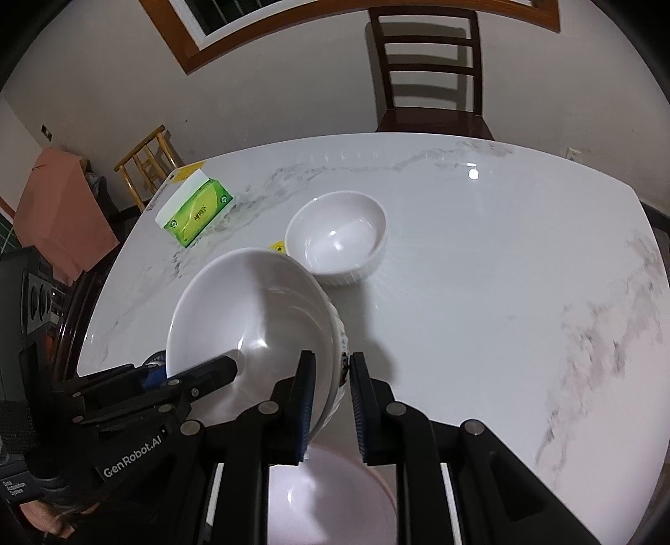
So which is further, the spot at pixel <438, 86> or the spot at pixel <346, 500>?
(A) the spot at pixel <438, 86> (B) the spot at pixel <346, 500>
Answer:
(A)
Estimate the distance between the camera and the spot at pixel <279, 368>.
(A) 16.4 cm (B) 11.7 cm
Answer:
(A)
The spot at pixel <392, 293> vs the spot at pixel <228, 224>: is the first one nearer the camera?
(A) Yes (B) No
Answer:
(A)
